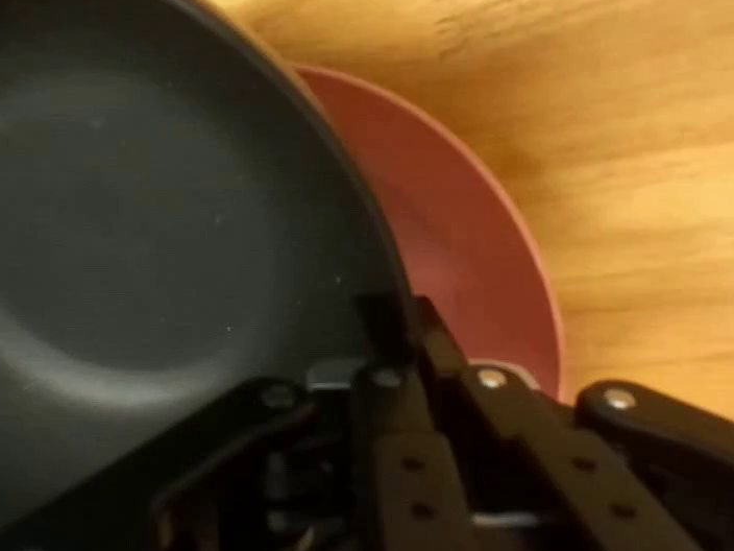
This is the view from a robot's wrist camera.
Relative to the camera, pixel (313, 519) sits at a depth of 0.125 meters.
Compared with pixel (560, 436), pixel (218, 289) is farther from the lens by 0.106 meters.
Going straight from pixel (218, 289) to pixel (313, 519) covers 0.102 meters.
Pixel (59, 10) appears at a camera distance of 0.160 meters.
The picture puts pixel (143, 486) at a depth of 0.096 meters.
Pixel (276, 361) lies at a distance from pixel (565, 25) of about 0.134 meters.
The segment joining pixel (59, 10) and pixel (143, 486) has a length of 0.114 meters.
